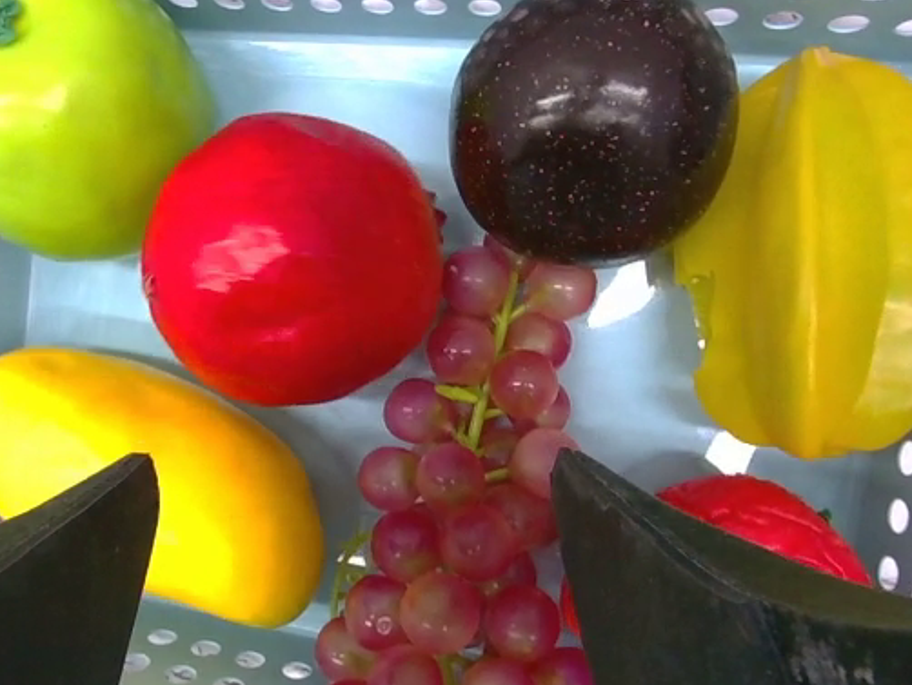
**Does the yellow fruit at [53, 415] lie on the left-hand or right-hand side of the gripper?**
left

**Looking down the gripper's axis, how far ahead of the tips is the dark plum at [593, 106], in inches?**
2.1

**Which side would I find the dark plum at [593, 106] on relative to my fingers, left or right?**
right

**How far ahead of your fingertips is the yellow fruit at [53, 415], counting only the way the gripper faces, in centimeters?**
3.5

